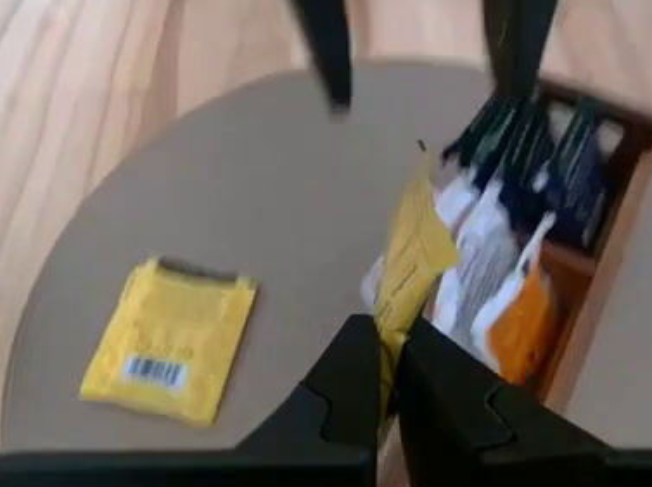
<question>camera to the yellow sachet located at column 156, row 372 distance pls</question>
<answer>about 10.3 inches</answer>
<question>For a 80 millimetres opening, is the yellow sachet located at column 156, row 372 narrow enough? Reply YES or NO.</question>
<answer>YES</answer>
